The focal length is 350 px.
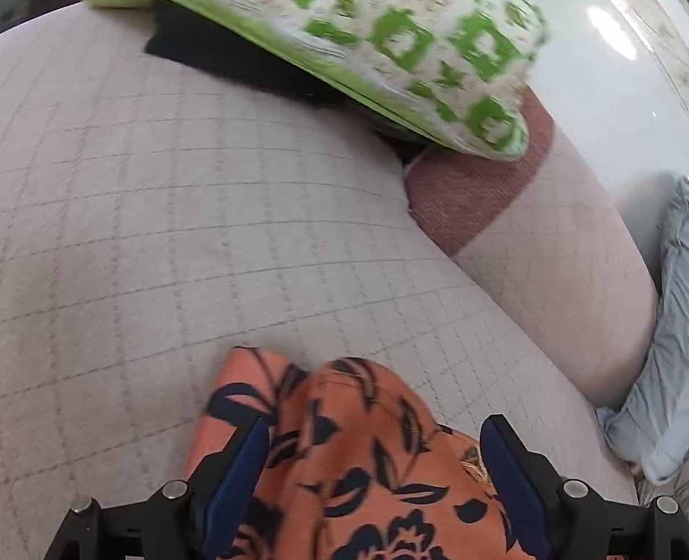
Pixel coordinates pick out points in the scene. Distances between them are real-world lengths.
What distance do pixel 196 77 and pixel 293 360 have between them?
0.235 meters

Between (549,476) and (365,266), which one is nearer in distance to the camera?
(549,476)

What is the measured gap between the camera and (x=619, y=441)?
1.369ft

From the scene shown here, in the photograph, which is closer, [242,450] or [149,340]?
[242,450]

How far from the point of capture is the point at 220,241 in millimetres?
186

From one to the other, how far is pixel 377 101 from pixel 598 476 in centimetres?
52.4

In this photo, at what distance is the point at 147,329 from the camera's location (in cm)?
14.2

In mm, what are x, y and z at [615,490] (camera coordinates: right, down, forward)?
(433, 322, 349)

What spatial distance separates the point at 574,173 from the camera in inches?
13.13

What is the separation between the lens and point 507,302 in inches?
15.52

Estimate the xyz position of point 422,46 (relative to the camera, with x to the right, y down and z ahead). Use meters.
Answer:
(0.044, -0.147, 0.176)

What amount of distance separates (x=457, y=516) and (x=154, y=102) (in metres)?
0.323

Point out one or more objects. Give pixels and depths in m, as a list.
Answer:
- checked pink bedspread (118, 234): 0.151 m
- orange floral garment (373, 516): 0.126 m

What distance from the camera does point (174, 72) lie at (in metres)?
0.220

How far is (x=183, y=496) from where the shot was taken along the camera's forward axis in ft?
0.207

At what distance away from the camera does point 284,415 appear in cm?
14.2

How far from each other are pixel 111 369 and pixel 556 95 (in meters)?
0.691
